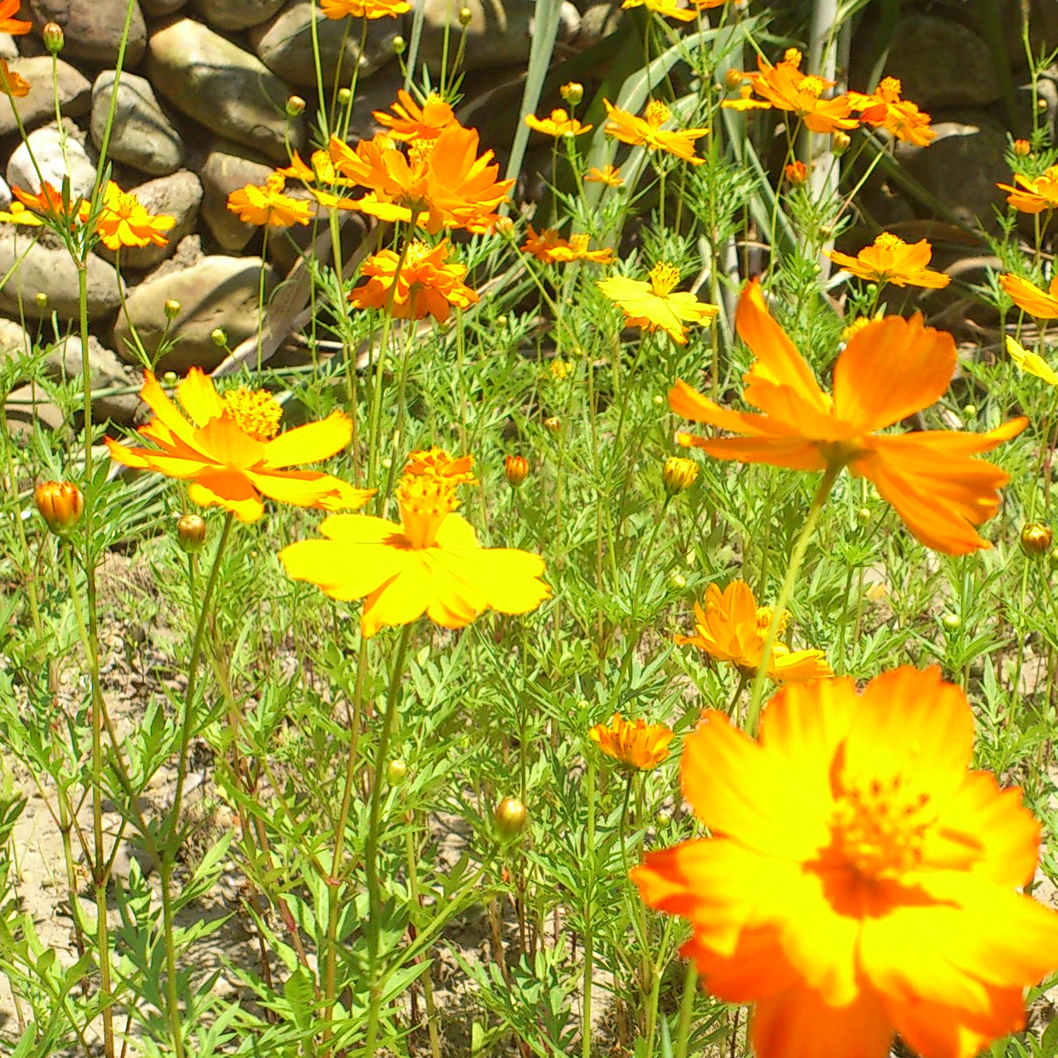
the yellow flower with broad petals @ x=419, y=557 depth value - 36.5 centimetres.
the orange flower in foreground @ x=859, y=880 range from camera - 28.7 centimetres.
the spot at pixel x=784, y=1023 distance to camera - 26.2 centimetres.
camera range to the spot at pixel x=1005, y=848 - 29.6 centimetres.
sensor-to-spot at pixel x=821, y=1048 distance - 26.1 centimetres.
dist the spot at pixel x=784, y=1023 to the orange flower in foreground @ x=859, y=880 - 3.2 centimetres.
